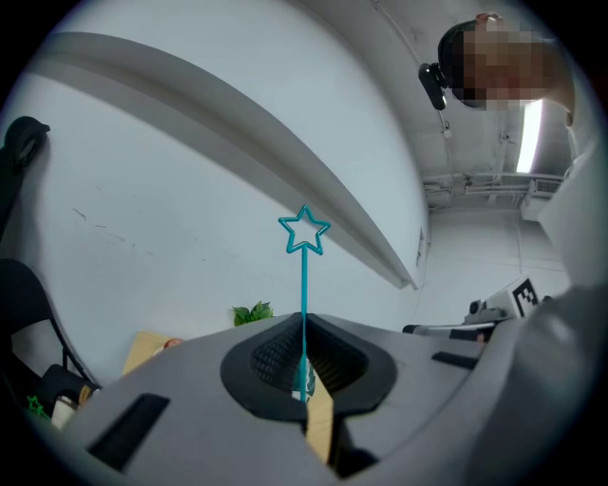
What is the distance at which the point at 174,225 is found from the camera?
34.7cm

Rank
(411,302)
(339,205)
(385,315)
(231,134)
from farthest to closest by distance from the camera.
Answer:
(411,302) → (385,315) → (339,205) → (231,134)

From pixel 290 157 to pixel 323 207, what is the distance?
30.2cm

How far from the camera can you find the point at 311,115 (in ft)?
1.368

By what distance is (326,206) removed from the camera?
2.373 feet

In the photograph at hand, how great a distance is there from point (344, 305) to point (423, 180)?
8.318 feet

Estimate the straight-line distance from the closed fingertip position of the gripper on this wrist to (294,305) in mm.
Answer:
590

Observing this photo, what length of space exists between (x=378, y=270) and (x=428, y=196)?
222.6 centimetres

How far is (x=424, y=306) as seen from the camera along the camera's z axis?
186.7cm

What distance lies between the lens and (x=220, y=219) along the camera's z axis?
43.4 cm

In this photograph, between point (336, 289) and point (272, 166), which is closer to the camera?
point (272, 166)

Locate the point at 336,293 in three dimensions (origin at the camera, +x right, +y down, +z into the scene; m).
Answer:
(0.200, 0.310, 0.833)

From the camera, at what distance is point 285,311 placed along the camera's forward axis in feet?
2.017

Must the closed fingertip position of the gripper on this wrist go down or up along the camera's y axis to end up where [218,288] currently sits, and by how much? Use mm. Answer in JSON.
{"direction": "down", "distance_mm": 103}

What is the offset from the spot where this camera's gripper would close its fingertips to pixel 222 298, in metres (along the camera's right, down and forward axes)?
(-0.296, 0.144, 0.341)

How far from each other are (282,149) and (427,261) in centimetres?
297.5

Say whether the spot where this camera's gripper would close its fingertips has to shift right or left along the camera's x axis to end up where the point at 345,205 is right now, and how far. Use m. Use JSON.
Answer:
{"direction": "right", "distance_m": 0.198}

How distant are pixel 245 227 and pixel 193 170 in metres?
0.261

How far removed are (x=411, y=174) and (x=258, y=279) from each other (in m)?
1.930

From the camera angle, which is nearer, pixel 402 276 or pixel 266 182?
pixel 266 182

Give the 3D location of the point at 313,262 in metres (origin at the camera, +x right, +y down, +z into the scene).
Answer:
(0.050, 0.096, 0.699)

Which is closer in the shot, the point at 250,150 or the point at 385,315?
the point at 250,150

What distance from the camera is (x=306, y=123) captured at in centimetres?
40.7

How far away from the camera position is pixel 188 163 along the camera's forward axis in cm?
34.8

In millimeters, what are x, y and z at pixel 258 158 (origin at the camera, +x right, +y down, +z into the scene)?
(-172, -321, 488)

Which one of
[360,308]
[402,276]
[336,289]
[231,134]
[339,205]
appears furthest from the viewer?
[402,276]

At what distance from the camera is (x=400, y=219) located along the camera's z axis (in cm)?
103.2
